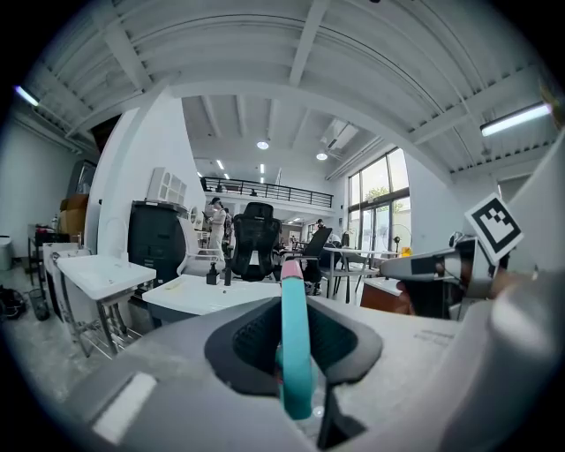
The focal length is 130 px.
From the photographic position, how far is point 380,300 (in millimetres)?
926

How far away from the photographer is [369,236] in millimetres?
4602

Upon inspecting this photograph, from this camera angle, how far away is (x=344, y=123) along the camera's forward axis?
11.623 feet

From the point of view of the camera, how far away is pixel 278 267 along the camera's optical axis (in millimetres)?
1549

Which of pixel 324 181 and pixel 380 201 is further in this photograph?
pixel 324 181

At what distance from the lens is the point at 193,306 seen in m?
0.46

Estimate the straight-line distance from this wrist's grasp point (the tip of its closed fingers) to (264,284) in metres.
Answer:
0.84

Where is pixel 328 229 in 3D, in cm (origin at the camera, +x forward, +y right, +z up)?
(139.4, 46.5, -1.8)

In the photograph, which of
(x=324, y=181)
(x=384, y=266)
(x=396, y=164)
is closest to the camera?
(x=384, y=266)

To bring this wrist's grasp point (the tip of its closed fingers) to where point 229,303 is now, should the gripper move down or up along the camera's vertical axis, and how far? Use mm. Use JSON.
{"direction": "down", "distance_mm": 305}

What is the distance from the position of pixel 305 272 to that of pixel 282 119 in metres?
5.68

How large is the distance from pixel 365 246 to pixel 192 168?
6.53m

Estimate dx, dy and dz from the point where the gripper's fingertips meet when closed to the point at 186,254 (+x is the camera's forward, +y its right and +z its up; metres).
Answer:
(0.889, -0.872, -0.178)

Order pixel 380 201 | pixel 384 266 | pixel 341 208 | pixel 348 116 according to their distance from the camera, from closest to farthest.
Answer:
pixel 384 266 → pixel 348 116 → pixel 380 201 → pixel 341 208

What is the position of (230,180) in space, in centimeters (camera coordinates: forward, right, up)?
(596.0, -263.9, 230.8)

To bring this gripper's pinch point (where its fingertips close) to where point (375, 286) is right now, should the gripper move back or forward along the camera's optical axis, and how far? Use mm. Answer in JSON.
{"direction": "forward", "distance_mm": 908}

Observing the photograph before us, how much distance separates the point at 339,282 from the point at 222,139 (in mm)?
7279

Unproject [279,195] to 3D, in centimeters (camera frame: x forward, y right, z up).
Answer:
(628.9, -29.7, 157.7)

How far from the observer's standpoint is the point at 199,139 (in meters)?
5.16

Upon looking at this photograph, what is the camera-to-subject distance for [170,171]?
2.17 meters

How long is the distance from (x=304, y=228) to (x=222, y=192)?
4479 mm

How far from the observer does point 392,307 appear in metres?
0.80

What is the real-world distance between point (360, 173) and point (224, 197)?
6.13 m

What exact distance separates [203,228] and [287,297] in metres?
5.33

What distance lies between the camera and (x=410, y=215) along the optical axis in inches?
116.59

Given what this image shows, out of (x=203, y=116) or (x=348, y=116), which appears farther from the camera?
(x=203, y=116)
